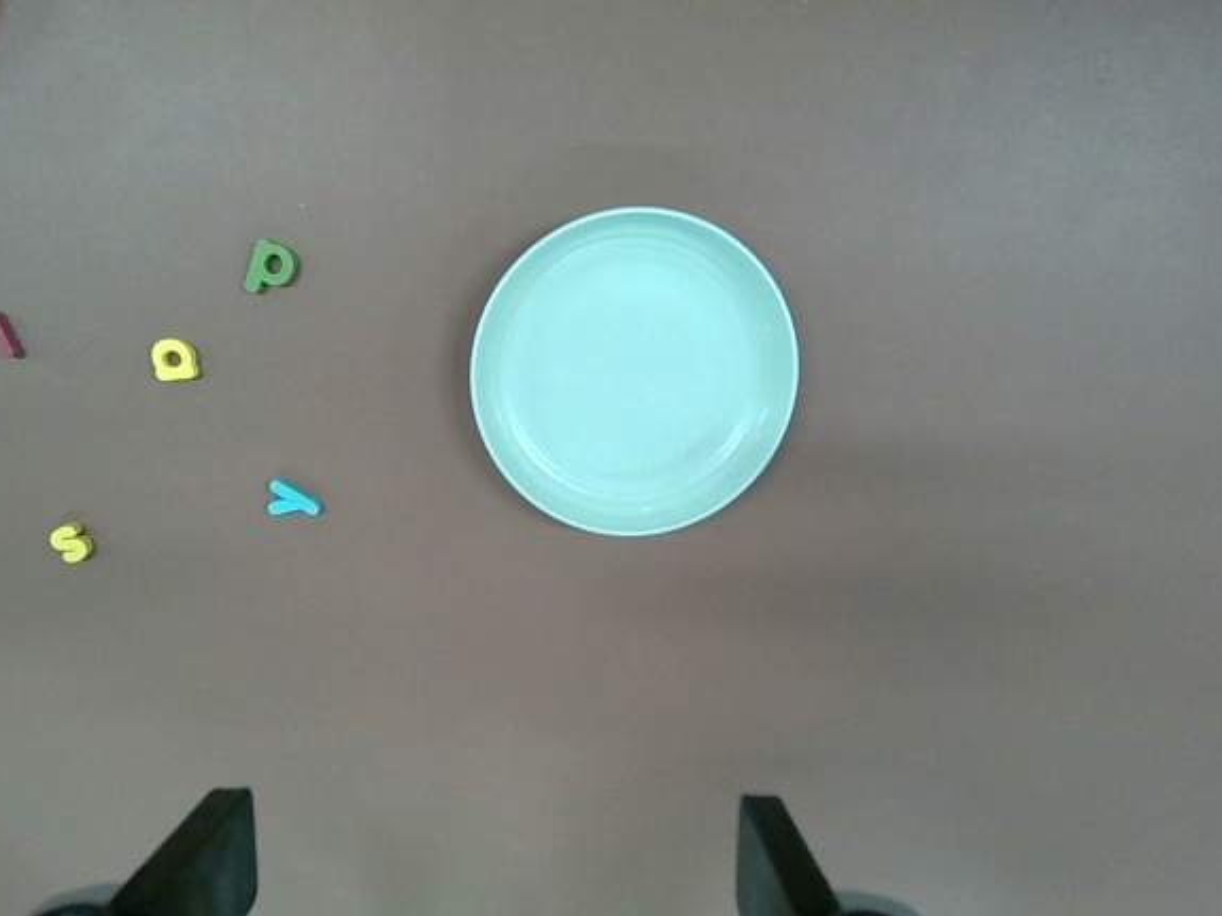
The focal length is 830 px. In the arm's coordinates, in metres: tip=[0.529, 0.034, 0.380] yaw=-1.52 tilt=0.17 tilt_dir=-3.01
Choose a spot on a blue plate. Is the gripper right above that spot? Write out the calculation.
Blue plate: at (634, 351)
Spot straight below the gripper: (525, 440)
Offset right in the picture ≈ 0.069 m
Offset up in the picture ≈ 0.055 m
Picture right, in the arm's axes = (cos(yaw), sin(yaw)) = (cos(-1.52), sin(-1.52)) = (0.051, -0.999)
Picture up, in the arm's axes = (-sin(yaw), cos(yaw)) = (0.999, 0.051)
Move = offset right × picture right + offset up × picture up = 0.069 × (0.051, -0.999) + 0.055 × (0.999, 0.051) = (0.058, -0.066) m
Goal = tip + move = (0.529, 0.034) + (0.058, -0.066) = (0.587, -0.032) m
Distance to move = √(0.058² + (-0.066)²) = 0.088 m
Lined up (within 0.02 m)? 0.088 ≥ 0.02, so no
